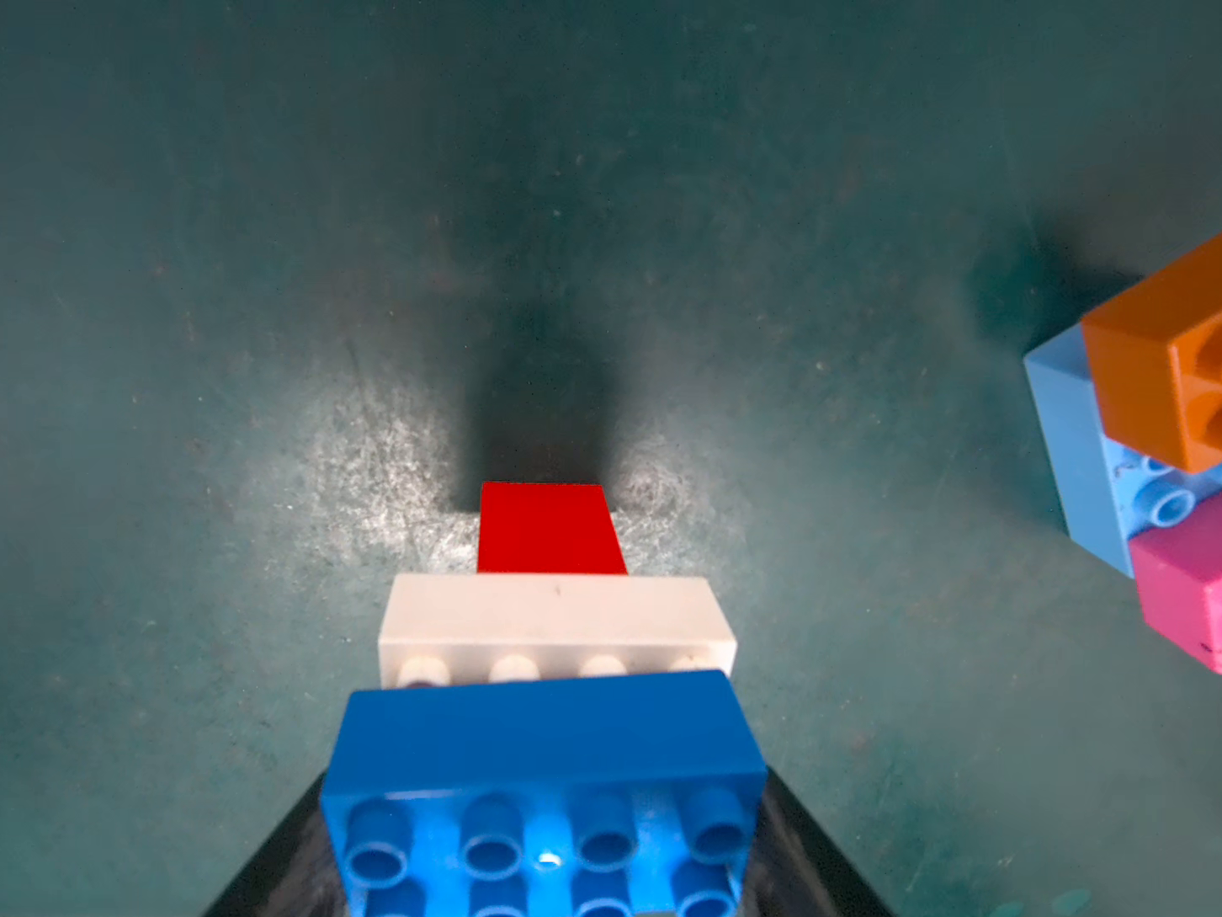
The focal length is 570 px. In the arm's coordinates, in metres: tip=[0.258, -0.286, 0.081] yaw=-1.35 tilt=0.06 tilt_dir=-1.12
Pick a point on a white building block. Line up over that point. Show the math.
White building block: pixel (552, 620)
Going straight down, the gripper lands at: (541, 814)
Error right in the picture ≈ 0.003 m
Error up in the picture ≈ 0.024 m
Picture right, in the arm's axes = (cos(yaw), sin(yaw)) = (cos(-1.35), sin(-1.35)) = (0.219, -0.976)
Picture up, in the arm's axes = (-sin(yaw), cos(yaw)) = (0.976, 0.219)
Move = error right × picture right + error up × picture up = 0.003 × (0.219, -0.976) + 0.024 × (0.976, 0.219) = (0.024, 0.002) m
Target = tip + move = (0.258, -0.286) + (0.024, 0.002) = (0.282, -0.284) m
Distance to move = √(0.024² + 0.002²) = 0.024 m
Lined up before the move (within 0.02 m)? 0.024 ≥ 0.02, so no
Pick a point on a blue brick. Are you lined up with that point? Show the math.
Blue brick: pixel (543, 743)
Going straight down, the gripper lands at: (541, 814)
Error right in the picture ≈ 0.000 m
Error up in the picture ≈ 0.023 m
Picture right, in the arm's axes = (cos(yaw), sin(yaw)) = (cos(-1.35), sin(-1.35)) = (0.219, -0.976)
Picture up, in the arm's axes = (-sin(yaw), cos(yaw)) = (0.976, 0.219)
Move = error right × picture right + error up × picture up = 0.000 × (0.219, -0.976) + 0.023 × (0.976, 0.219) = (0.022, 0.005) m
Target = tip + move = (0.258, -0.286) + (0.022, 0.005) = (0.280, -0.281) m
Distance to move = √(0.022² + 0.005²) = 0.023 m
Lined up (within 0.02 m)? 0.023 ≥ 0.02, so no
